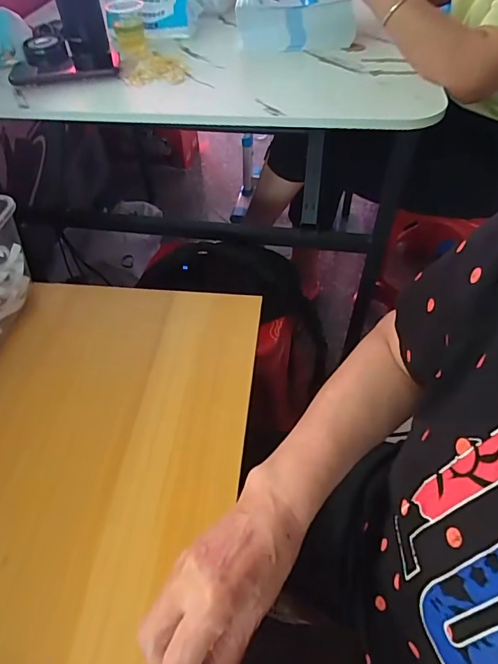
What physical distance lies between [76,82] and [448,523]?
708 millimetres

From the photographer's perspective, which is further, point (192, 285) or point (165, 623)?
point (192, 285)

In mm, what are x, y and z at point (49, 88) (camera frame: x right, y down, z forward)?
(-299, -365, 607)

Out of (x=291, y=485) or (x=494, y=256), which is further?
(x=291, y=485)

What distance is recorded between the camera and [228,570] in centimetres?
29.0

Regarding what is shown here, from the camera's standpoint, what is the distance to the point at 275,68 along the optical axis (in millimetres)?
651

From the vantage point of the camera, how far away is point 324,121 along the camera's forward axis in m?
0.54

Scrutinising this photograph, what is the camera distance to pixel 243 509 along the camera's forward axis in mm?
333

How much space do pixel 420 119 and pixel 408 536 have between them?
48.9 cm

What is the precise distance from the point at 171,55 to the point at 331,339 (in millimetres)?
832

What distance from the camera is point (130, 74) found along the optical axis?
623 millimetres

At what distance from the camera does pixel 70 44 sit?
668 mm

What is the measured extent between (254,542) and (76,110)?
1.912 feet

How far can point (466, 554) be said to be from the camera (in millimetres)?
242

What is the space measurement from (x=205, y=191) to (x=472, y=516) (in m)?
1.56

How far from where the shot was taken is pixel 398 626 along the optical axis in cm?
32.8

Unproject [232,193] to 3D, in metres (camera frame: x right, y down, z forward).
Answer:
(-0.068, -0.558, 1.692)

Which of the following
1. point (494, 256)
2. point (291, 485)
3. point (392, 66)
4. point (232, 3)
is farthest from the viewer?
point (232, 3)

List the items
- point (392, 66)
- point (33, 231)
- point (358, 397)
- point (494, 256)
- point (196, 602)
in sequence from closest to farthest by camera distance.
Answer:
1. point (494, 256)
2. point (196, 602)
3. point (358, 397)
4. point (392, 66)
5. point (33, 231)

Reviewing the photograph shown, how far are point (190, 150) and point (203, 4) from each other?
1.01 m

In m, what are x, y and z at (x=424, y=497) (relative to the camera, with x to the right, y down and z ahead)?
(0.104, 0.097, 0.274)

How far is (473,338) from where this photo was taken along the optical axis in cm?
25.9

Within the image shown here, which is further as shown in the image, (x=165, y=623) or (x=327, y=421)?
(x=327, y=421)
